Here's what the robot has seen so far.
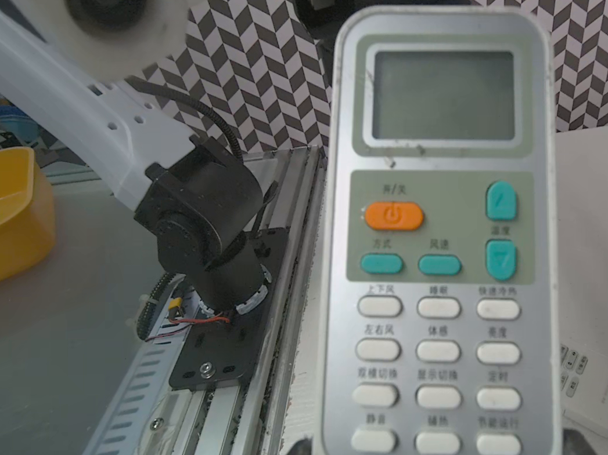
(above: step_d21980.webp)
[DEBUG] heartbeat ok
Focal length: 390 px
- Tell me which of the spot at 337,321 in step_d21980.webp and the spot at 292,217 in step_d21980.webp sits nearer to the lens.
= spot at 337,321 in step_d21980.webp
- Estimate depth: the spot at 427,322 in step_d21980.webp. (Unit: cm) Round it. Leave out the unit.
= 8
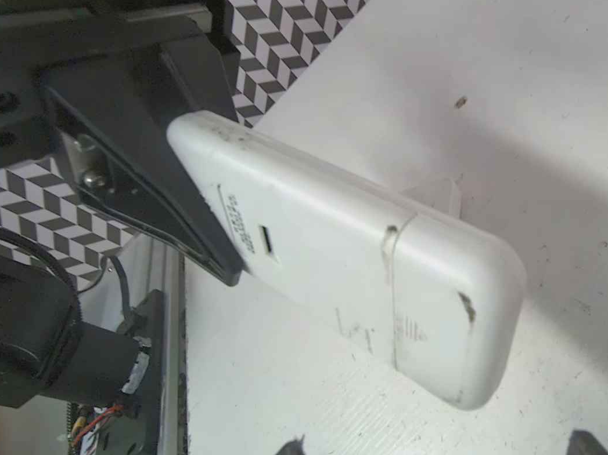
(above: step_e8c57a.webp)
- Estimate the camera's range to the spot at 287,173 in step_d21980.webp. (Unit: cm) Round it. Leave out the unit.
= 64
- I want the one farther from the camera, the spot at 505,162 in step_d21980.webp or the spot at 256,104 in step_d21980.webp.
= spot at 256,104 in step_d21980.webp
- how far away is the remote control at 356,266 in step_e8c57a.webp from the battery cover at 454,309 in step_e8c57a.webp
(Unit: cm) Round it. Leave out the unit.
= 3
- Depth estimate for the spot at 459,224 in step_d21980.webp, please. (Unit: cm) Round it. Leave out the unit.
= 8
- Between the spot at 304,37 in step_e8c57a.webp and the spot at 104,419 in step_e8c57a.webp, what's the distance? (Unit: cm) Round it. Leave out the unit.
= 52
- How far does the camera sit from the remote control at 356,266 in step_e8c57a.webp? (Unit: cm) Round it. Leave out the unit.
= 11
